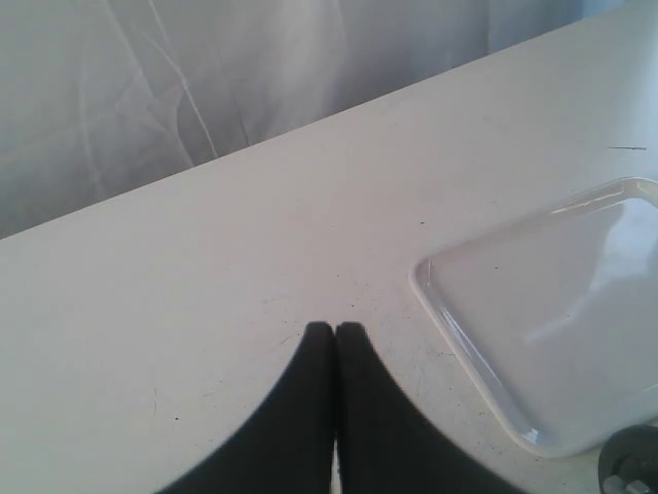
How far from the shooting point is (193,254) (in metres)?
0.519

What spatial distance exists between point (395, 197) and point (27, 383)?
37.9cm

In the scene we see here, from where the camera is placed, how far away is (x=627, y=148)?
54.2cm

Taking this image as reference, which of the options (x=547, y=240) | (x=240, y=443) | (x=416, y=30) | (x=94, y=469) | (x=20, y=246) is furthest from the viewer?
(x=416, y=30)

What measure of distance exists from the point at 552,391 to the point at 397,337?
0.116m

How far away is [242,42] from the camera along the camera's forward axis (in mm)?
618

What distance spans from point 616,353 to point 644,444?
0.124m

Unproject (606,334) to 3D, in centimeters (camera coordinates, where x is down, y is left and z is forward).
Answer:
(8.2, -20.7, 38.0)

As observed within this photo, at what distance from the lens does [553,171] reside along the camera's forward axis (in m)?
0.532

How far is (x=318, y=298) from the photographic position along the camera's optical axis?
44.9cm

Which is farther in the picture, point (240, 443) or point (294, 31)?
point (294, 31)

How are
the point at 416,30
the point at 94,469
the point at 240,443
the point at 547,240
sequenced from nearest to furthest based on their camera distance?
the point at 240,443 → the point at 94,469 → the point at 547,240 → the point at 416,30

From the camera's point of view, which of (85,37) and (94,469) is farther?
(85,37)

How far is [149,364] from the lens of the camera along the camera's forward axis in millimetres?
422

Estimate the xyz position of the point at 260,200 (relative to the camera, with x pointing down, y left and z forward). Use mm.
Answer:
(-27, 75, 572)

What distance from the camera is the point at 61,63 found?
0.549m

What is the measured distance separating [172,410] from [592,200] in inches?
16.53

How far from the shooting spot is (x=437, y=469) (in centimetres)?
6.6

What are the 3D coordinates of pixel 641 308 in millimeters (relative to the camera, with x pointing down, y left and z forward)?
(64, -241, 392)

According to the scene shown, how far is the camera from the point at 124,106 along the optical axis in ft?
1.972

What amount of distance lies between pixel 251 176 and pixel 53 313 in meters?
0.253

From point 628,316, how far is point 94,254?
0.505 m

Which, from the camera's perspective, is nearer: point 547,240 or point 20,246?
point 547,240
